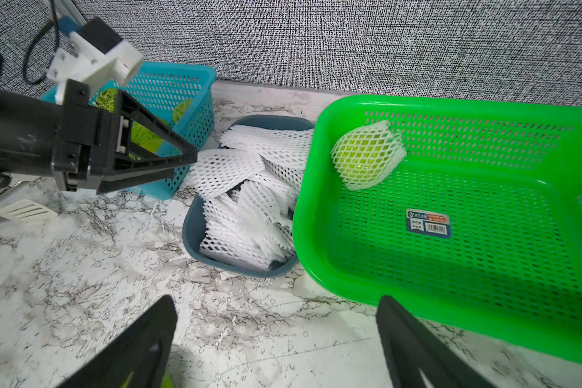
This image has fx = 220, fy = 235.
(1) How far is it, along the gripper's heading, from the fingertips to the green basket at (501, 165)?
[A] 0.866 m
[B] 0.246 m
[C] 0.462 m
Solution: [B]
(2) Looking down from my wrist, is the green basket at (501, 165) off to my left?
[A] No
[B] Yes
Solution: [A]
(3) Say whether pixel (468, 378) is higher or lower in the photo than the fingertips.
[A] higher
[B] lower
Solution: [B]
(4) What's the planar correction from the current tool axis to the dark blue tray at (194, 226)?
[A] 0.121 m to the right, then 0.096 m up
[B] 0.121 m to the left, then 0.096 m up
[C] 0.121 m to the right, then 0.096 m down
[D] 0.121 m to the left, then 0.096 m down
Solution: [D]
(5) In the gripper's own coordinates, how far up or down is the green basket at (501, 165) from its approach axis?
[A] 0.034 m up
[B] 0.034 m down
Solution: [B]
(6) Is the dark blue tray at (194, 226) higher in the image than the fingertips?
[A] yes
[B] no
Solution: [A]
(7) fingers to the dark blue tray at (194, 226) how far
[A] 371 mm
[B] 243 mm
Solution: [B]
